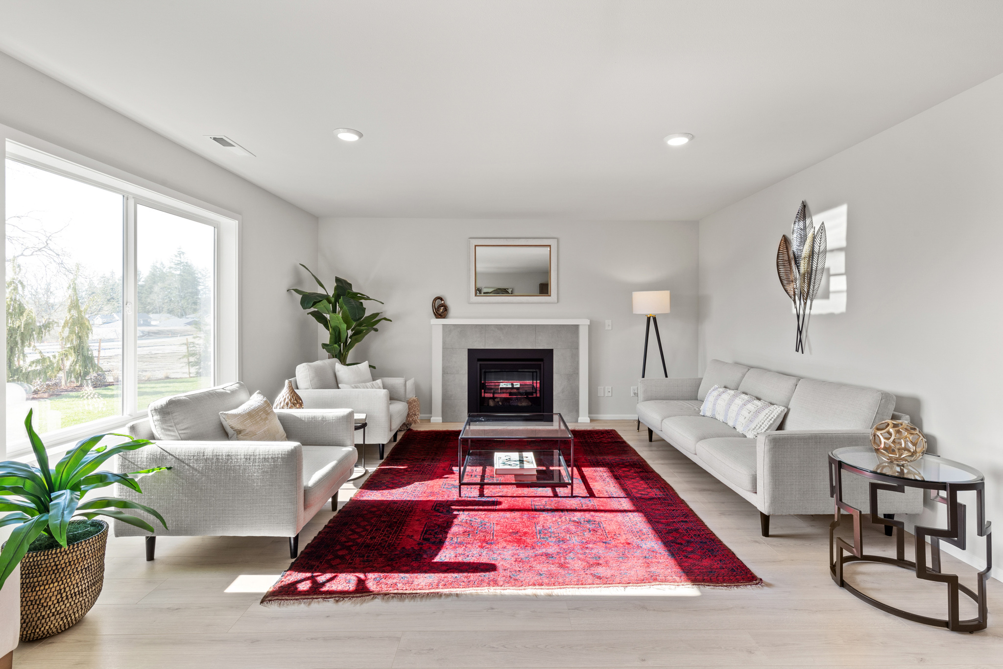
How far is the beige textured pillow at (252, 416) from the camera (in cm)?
285.6
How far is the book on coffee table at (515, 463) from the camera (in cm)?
351.2
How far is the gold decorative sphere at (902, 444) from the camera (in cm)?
218.0
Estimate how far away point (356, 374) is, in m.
4.754
